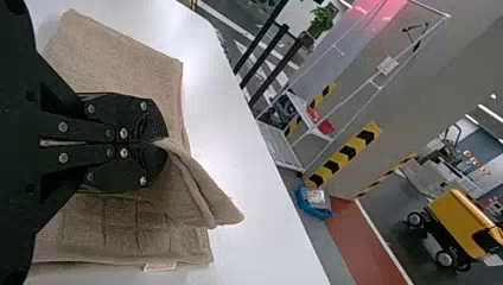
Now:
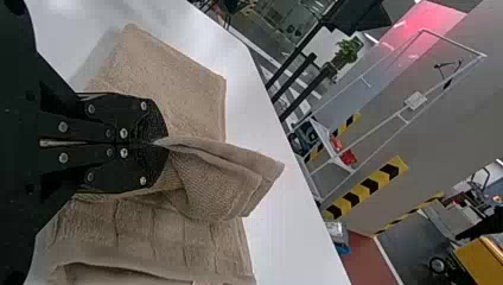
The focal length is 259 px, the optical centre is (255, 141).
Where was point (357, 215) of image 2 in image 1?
[338, 181]
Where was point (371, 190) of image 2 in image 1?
[350, 157]
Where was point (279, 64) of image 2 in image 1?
[253, 37]
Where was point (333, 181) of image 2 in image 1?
[313, 151]
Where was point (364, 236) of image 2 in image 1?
[346, 200]
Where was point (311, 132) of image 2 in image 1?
[289, 105]
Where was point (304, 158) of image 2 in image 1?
[284, 131]
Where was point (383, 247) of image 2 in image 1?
[364, 208]
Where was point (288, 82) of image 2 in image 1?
[264, 55]
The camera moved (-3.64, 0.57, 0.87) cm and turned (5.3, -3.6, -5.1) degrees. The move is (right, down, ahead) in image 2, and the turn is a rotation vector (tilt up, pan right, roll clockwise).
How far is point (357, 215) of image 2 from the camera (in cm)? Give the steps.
Same point in image 1: (338, 181)
Lens distortion: small
Corrected for the turn = (338, 181) rotated by (-5.3, 3.6, 5.1) degrees = (353, 215)
Shift in x = 353 - 357 = -4 px, too small to triangulate
Depth by eye ≈ 228.3 cm
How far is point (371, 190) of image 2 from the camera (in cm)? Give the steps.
Same point in image 1: (350, 157)
Lens distortion: small
Corrected for the turn = (350, 157) rotated by (-5.3, 3.6, 5.1) degrees = (367, 191)
Shift in x = 367 - 371 = -4 px, too small to triangulate
Depth by eye ≈ 204.9 cm
